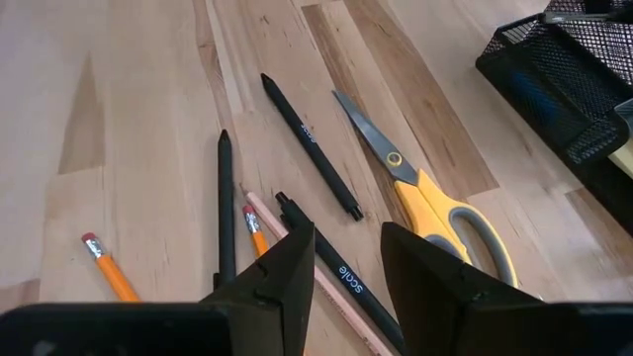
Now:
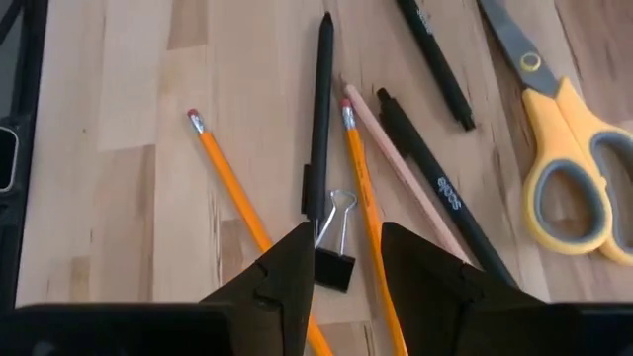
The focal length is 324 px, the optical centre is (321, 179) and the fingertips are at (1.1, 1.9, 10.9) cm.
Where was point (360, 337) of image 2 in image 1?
out of view
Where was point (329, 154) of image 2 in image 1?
[237, 260]
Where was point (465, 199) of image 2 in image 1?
[365, 281]
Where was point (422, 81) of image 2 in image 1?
[314, 182]
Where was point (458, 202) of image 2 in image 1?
[360, 286]
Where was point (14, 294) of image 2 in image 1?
out of view
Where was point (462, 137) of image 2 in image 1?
[354, 227]
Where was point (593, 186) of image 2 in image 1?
[457, 251]
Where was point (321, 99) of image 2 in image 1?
[225, 208]
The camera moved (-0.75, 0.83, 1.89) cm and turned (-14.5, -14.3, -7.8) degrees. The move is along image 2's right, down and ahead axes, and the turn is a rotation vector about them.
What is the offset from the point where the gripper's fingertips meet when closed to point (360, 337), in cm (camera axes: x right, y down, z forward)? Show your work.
Same point in image 1: out of view, so can't triangulate
Depth by eye ≈ 16.6 cm
Right of the camera = (x − centre x) × depth ÷ focal length = (360 − 321) × 16.6 ÷ 324 = 2.0 cm
Down from the camera = (y − centre y) × depth ÷ focal length = (337 − 179) × 16.6 ÷ 324 = 8.1 cm
Offset = (right, down, depth) − fingertips = (2.0, 8.1, 16.6) − (1.1, 1.9, 10.9) = (0.9, 6.2, 5.7) cm
Between the fingers? no
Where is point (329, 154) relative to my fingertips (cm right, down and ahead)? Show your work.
Same point in image 1: (237, 260)
Lens distortion: small
Corrected for the turn = (237, 260) rotated by (14.5, 14.3, 7.8) degrees = (317, 169)
Parallax in y = 169 − 154 = 15 px
Pixels from centre = 169 − 179 = -10 px
Depth = (focal length × move down − pixels from centre × move ahead) ÷ parallax = (324 × 0.83 − (-10) × 1.89) ÷ 15 = (268.92 − (-18.9)) ÷ 15 = 287.82 ÷ 15 = 19.2 cm
Right of the camera = (x − centre x) × depth ÷ focal length = (329 − 321) × 19.2 ÷ 324 = 0.5 cm
Down from the camera = (y − centre y) × depth ÷ focal length = (154 − 179) × 19.2 ÷ 324 = -1.5 cm
Offset = (right, down, depth) − fingertips = (0.5, -1.5, 19.2) − (1.1, 1.9, 10.9) = (-0.6, -3.4, 8.3) cm
Between the fingers? no
